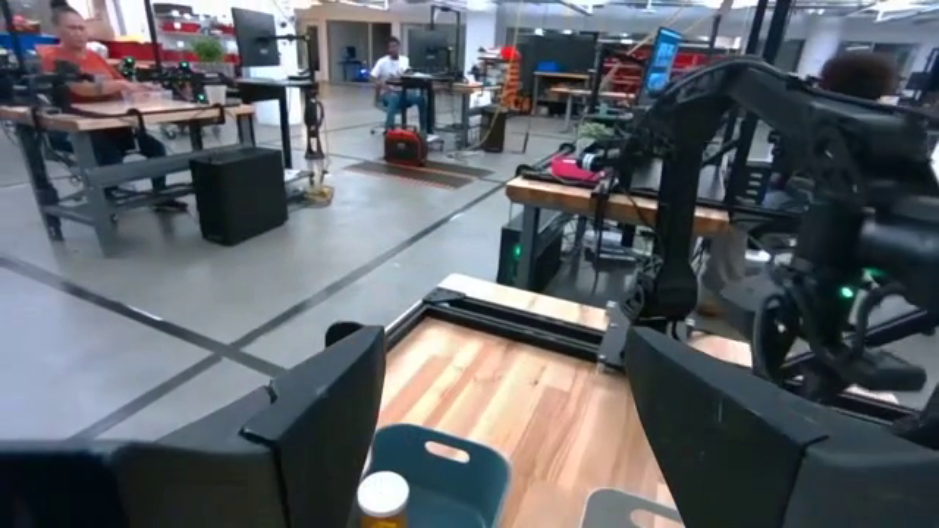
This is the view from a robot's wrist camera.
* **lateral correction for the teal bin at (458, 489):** Left by 1.0 in
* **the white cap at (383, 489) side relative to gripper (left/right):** Left
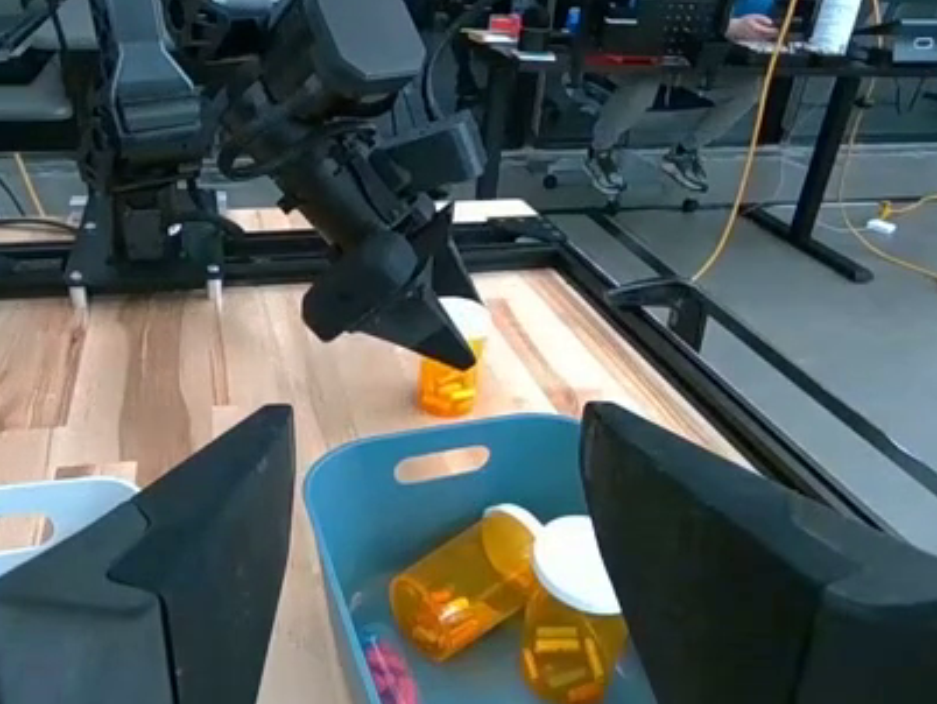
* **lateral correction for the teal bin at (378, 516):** Left by 0.5 in
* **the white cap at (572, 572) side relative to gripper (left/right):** Right
